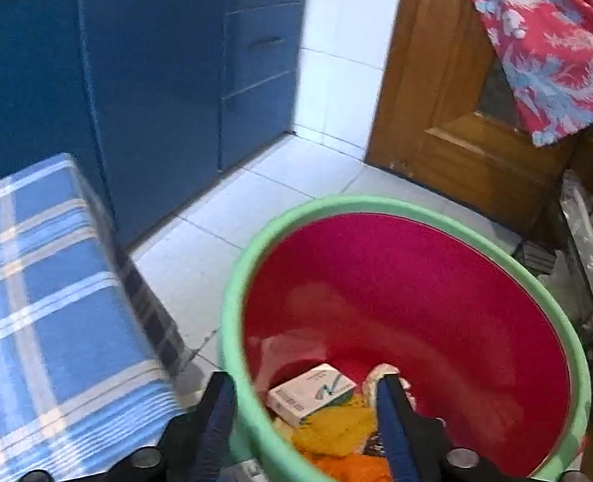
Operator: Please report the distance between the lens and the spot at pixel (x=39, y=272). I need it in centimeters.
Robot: Approx. 20.4cm.
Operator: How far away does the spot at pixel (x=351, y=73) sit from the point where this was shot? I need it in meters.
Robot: Approx. 1.171m.
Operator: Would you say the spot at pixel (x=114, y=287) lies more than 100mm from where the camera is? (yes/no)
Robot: Yes.
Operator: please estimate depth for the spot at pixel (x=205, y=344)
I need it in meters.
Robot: Approx. 0.786m.
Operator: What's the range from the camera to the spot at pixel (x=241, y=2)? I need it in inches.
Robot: Approx. 33.4in.
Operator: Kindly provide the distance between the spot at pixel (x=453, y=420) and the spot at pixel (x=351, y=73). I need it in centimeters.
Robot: Approx. 109.3cm.
